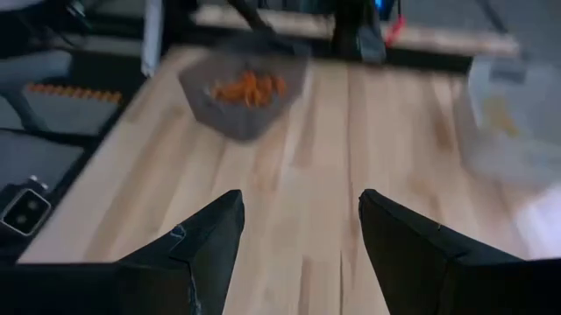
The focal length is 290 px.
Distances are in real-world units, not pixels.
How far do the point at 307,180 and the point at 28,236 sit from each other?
1.124ft

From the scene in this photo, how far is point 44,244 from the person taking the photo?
0.33 m

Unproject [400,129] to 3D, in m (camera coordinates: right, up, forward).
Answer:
(0.203, 0.042, 0.473)

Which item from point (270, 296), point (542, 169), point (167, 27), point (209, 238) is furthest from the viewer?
point (167, 27)

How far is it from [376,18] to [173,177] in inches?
17.90

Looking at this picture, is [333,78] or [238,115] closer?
[238,115]

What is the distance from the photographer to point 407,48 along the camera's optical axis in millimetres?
613

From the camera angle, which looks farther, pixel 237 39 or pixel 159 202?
pixel 237 39

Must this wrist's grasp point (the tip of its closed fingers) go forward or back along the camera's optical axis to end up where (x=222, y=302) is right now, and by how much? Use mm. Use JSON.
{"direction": "back", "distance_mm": 27}

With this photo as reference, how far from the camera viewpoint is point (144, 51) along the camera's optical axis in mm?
547

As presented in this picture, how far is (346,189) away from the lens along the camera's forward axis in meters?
0.40

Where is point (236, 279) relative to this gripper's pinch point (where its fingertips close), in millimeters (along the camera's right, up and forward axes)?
(-57, -119, 205)

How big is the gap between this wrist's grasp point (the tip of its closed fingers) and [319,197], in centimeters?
28.2

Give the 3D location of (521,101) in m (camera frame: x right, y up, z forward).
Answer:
(0.420, 0.092, 0.486)

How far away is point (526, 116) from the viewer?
1.610 ft

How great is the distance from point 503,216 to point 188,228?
0.45 metres

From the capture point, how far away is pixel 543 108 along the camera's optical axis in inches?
18.21

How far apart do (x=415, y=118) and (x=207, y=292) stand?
0.51m

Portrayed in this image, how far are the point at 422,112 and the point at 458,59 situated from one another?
19.9cm

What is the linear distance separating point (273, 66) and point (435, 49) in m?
0.37

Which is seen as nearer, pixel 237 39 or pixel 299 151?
pixel 299 151

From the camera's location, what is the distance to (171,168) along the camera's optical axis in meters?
0.41

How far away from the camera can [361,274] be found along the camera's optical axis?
32.2 cm

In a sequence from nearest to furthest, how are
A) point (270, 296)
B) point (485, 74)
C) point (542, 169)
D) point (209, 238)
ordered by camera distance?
point (209, 238), point (270, 296), point (542, 169), point (485, 74)

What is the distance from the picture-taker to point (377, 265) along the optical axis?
91 mm

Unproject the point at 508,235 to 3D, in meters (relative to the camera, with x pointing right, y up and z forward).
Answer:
(0.292, -0.102, 0.357)

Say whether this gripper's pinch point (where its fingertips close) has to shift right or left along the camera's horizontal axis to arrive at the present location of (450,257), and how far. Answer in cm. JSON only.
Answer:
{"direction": "right", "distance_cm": 2.6}
